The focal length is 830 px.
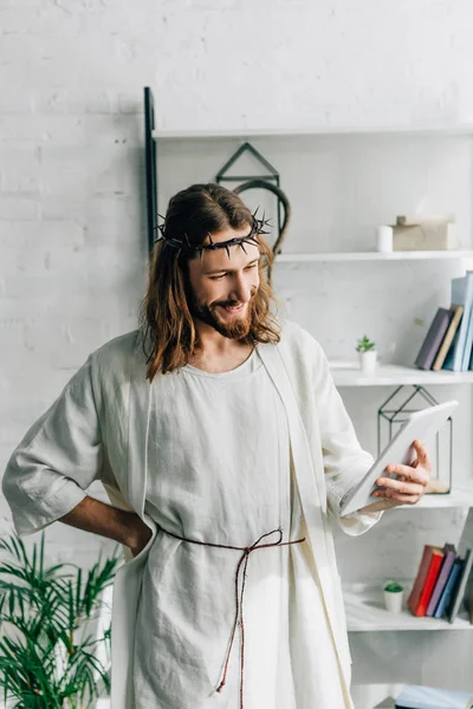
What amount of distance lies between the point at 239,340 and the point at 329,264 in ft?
3.34

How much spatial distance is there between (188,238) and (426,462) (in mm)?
514

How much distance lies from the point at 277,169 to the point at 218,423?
45.2 inches

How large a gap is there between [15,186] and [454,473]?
1501 mm

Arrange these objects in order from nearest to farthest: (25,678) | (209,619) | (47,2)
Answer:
(209,619) → (25,678) → (47,2)

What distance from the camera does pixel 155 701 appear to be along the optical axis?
1.31 meters

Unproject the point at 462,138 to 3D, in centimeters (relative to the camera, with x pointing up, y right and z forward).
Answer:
(61, 63, 232)

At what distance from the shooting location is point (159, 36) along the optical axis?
2250mm

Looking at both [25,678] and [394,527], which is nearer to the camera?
[25,678]

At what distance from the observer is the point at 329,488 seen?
4.57ft

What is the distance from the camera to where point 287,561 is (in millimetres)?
1357

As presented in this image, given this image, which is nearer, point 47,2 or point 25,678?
point 25,678

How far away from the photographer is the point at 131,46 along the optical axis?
2.25m

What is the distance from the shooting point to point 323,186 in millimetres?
2309

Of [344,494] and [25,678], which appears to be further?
[25,678]

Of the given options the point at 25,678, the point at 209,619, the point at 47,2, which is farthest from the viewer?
the point at 47,2

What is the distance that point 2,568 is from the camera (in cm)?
214

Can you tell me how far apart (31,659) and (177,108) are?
1455mm

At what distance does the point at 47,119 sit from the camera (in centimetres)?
227

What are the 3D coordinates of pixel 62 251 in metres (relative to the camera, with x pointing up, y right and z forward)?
(0.29, -0.49, 2.31)

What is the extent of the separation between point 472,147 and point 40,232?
48.6 inches

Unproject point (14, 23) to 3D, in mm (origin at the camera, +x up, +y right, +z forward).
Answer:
(902, -603, 2246)

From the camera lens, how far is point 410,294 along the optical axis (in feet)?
7.80
